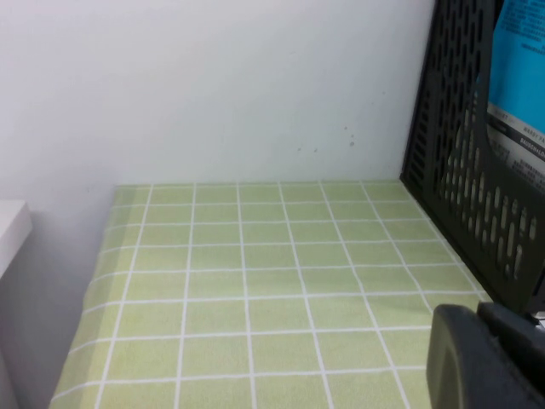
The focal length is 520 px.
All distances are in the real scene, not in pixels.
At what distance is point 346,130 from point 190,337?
0.31 m

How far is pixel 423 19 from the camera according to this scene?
52.7cm

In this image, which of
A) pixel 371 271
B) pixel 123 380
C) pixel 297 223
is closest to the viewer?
pixel 123 380

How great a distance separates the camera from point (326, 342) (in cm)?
36.8

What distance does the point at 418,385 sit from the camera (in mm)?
339

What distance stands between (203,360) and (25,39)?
0.35 metres

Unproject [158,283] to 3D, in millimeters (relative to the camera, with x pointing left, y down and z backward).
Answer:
(94, 60, -421)

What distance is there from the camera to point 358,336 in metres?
0.38

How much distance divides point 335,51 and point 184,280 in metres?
0.28

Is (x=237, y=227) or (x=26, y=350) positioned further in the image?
(x=26, y=350)

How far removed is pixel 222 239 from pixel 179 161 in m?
0.13

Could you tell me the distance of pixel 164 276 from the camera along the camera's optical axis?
43.0cm

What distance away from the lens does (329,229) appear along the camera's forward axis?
508 mm

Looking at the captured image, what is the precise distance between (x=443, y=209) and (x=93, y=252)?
394mm

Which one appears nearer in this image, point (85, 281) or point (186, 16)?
point (186, 16)

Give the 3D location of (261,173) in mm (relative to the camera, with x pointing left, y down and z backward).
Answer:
(15, -42, -590)

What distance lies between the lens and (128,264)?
442mm

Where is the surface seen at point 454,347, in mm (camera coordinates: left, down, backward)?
(-33, 25, -96)

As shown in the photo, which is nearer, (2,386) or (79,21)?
(79,21)

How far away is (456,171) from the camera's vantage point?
0.49 meters

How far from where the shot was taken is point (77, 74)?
1.671ft

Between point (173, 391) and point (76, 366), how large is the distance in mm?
72

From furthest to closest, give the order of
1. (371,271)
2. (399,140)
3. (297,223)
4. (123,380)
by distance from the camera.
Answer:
(399,140)
(297,223)
(371,271)
(123,380)
